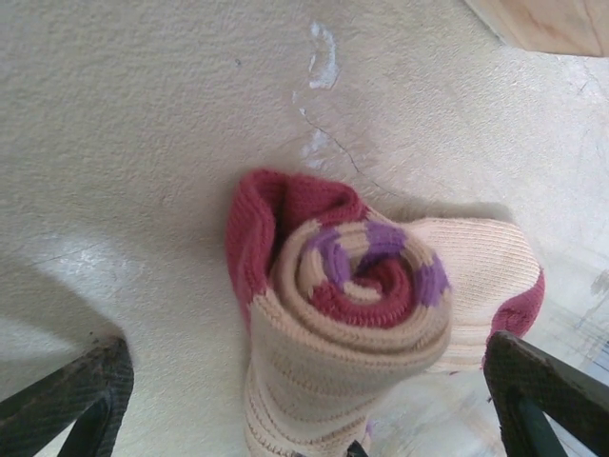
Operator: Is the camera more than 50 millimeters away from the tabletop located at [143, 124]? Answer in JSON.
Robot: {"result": true}
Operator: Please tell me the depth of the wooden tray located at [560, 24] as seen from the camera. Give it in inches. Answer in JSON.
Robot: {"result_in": 3.7}
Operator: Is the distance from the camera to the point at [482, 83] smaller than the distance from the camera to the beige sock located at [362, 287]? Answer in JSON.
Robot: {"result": false}
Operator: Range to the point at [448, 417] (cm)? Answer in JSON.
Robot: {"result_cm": 26.2}
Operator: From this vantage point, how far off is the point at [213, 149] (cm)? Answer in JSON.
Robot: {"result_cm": 8.6}
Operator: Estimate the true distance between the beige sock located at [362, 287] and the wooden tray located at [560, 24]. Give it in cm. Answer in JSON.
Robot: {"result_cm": 8.5}
